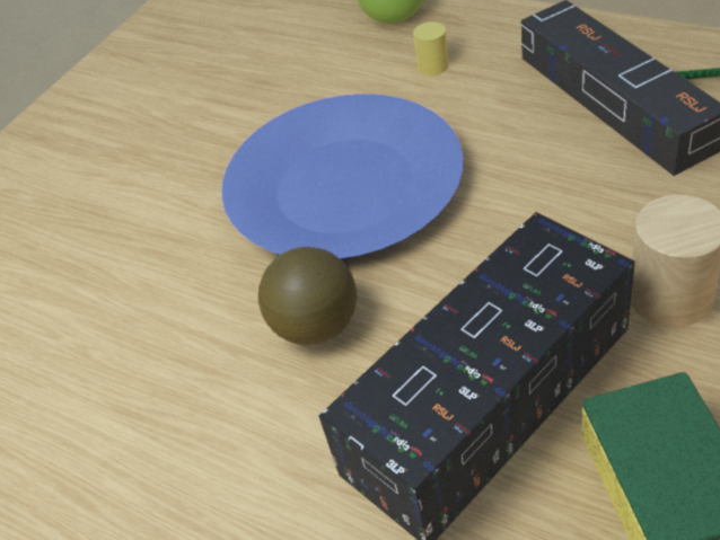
which nearer the plate seen at (x=342, y=175) or the cylinder seen at (x=676, y=260):
the cylinder
the point at (x=388, y=224) vs the point at (x=296, y=308) nearer:
the point at (x=296, y=308)
depth reading for the box seen at (x=479, y=374):
20 inches
distance between the box seen at (x=479, y=374) and the cylinder seen at (x=676, y=260):
6 inches
viewer distance to the point at (x=98, y=354):
25 inches
the point at (x=562, y=404) z distance from camera:
22 inches
3D distance between the plate seen at (x=342, y=175) and the point at (x=388, y=224):
3 inches
camera range gap the point at (x=325, y=319) over the point at (x=384, y=445):
4 inches
